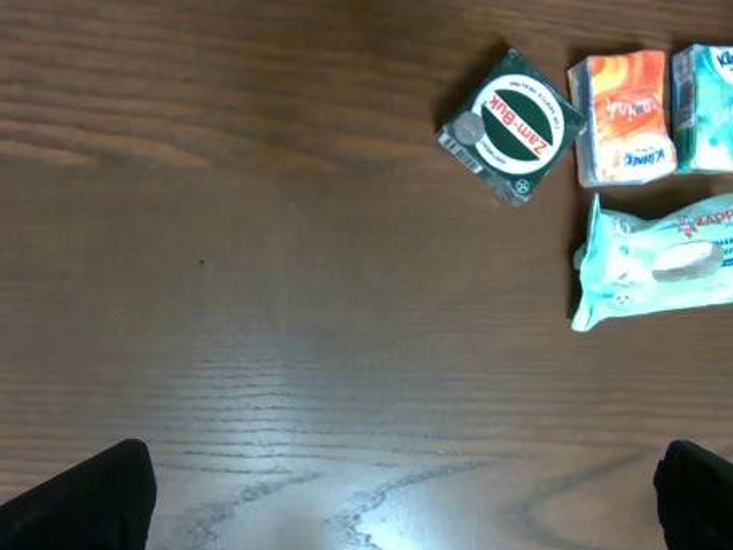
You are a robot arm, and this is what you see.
Tell me the along-axis distance from the gripper's tips to the dark green Zam-Buk packet.
Options: 9.3 inches | 2.1 inches | 4.4 inches
Answer:
9.3 inches
how far forward along the approach axis is the orange pack relative to the finger tips
Options: 16.4 inches | 9.9 inches
Answer:
9.9 inches
If the jaws kept going straight ahead, would they pass within 2 inches of the orange pack?
Options: No | Yes
Answer:
No
how much do we shift the wrist sideways to center the fingers on the dark green Zam-Buk packet
Options: right: 2.5 inches | left: 2.5 inches
Answer:
right: 2.5 inches
in gripper-cam coordinates, is the dark green Zam-Buk packet an up move or a down move?
Options: down | up
Answer:
up
